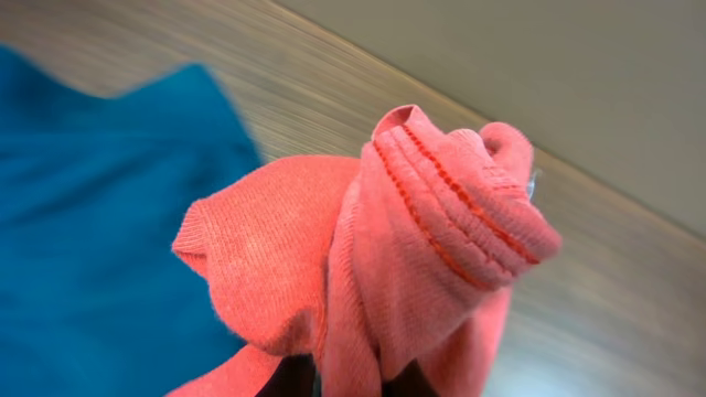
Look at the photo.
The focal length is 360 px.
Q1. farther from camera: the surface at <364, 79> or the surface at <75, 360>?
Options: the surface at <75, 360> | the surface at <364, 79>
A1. the surface at <364, 79>

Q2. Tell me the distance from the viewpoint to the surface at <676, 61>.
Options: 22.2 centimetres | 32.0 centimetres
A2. 32.0 centimetres

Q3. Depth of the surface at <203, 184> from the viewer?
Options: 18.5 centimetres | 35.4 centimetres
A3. 35.4 centimetres

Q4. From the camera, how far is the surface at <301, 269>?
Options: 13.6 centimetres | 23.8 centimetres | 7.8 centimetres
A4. 7.8 centimetres

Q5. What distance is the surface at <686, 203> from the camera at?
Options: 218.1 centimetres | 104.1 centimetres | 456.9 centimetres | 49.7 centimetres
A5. 49.7 centimetres

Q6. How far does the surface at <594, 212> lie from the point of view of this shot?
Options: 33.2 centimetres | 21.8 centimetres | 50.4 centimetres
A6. 50.4 centimetres

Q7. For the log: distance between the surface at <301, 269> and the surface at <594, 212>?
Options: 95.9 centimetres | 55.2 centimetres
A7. 55.2 centimetres

